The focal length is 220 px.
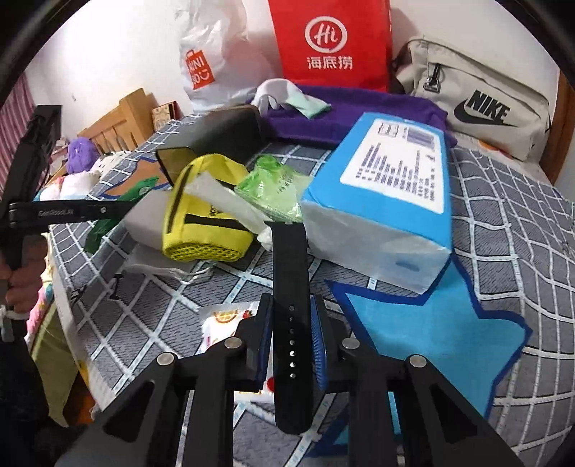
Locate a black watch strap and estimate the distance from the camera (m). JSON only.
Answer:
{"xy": [289, 258], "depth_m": 0.129}

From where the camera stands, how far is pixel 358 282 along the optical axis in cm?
14.3

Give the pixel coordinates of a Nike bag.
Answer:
[477,107]

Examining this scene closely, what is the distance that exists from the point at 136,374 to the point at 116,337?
1.64 inches

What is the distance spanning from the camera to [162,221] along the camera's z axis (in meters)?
0.158

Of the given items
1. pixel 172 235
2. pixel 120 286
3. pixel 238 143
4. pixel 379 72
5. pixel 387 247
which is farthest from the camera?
pixel 379 72

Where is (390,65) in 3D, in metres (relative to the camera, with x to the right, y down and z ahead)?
(0.195, -0.352, 0.297)

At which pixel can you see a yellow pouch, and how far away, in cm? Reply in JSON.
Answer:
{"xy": [201, 223], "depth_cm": 14.7}

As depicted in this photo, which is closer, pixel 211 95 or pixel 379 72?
pixel 379 72

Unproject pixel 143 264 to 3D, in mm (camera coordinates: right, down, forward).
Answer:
(-141, 19, 177)

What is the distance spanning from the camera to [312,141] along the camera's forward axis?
0.254 m

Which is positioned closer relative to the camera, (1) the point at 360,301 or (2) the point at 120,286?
(1) the point at 360,301

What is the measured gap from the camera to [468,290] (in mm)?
122

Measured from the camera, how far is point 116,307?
0.492 feet

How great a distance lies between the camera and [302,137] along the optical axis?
25.4cm

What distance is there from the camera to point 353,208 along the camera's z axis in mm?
111

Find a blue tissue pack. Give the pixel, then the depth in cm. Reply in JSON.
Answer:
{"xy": [388, 186], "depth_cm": 11.6}

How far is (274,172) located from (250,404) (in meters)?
0.163

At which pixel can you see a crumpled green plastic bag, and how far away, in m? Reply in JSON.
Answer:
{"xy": [272, 186], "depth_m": 0.157}

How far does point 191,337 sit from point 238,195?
106 mm

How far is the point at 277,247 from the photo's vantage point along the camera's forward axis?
133 millimetres

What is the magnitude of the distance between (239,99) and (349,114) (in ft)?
0.838
